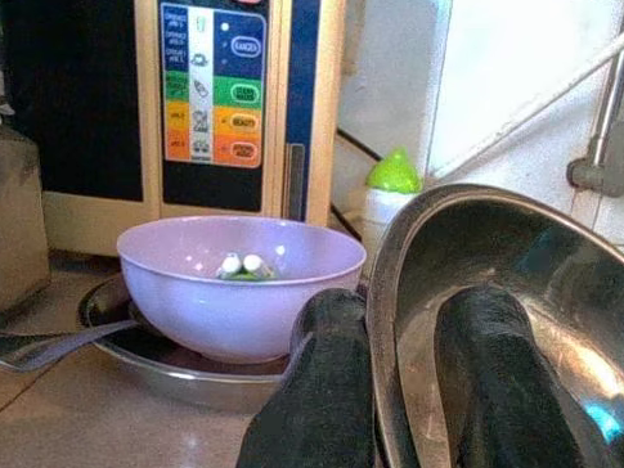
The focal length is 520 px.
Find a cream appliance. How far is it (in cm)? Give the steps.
Location: (171, 98)
Endpoints: (16, 118), (335, 118)
Size in the image = 335 - 16 = 319 px
Actual size ≈ 22.2 cm
Distance = focal length × actual size / size in the image = 520 × 22.2 / 319 = 36.2 cm
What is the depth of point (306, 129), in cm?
36.5
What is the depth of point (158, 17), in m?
0.337
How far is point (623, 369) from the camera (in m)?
0.200
